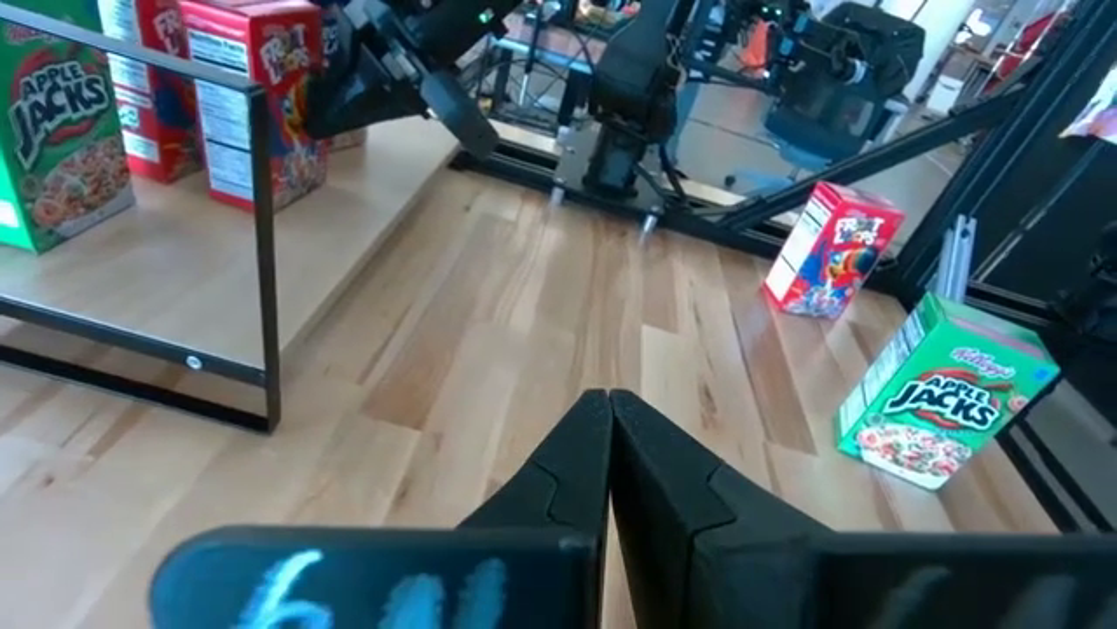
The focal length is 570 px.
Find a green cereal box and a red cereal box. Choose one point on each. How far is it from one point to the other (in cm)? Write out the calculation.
Green cereal box: at (964, 367), depth ≈ 34.8 cm
Red cereal box: at (157, 107), depth ≈ 34.5 cm
Gap across the image ≈ 52.4 cm
Depth gap = 34.8 − 34.5 = 0.3 cm
Distance = √(gap across the image² + depth gap²) = √(52.4² + 0.3²) = 52.4 cm
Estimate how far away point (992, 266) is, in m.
2.797
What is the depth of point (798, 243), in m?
0.536
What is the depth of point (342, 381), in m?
0.340
